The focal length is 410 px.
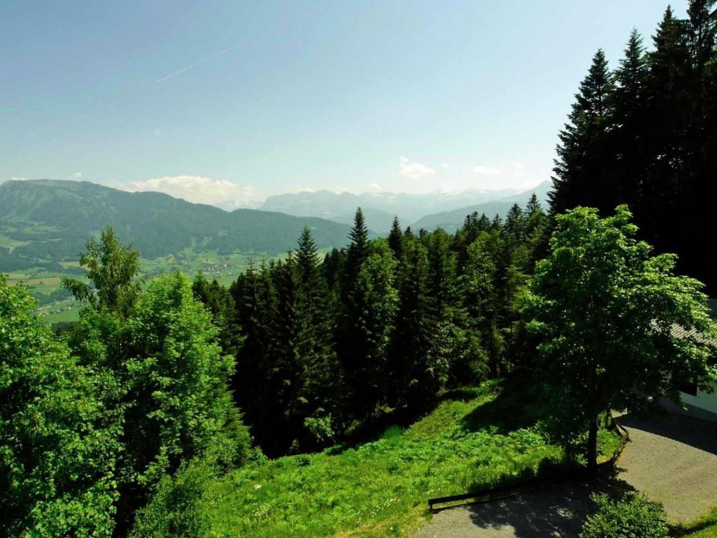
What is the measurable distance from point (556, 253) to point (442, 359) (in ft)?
73.0

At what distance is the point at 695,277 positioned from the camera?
3280 centimetres

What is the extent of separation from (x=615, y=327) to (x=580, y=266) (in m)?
2.55

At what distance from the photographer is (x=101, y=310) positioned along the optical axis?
24048 mm

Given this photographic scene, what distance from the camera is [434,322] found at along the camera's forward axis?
36723mm

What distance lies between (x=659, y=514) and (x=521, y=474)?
6031mm

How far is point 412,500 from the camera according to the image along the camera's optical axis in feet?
55.9

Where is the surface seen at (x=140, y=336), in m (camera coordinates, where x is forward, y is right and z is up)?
(21.92, -11.31, -3.50)

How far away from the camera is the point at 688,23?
3173cm

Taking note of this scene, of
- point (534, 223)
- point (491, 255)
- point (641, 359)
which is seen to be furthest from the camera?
point (534, 223)

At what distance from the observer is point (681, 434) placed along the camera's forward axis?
69.0 ft

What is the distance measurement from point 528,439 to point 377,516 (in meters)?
10.9

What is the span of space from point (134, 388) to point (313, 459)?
42.5 feet

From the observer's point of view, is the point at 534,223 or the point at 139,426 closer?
the point at 139,426

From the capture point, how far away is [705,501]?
15.3 meters

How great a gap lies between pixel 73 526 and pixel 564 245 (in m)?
21.8

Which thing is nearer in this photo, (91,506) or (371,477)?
(91,506)

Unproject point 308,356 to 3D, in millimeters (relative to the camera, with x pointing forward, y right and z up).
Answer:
(37747, -4438, -7933)

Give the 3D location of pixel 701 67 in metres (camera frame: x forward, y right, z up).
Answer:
(31.20, 27.68, 16.20)

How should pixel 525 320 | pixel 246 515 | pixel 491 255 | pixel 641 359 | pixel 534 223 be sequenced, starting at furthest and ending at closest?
1. pixel 534 223
2. pixel 491 255
3. pixel 525 320
4. pixel 246 515
5. pixel 641 359

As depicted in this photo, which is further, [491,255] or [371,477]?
[491,255]

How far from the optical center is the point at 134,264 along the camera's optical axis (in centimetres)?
2789

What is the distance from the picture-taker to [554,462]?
17.9 m
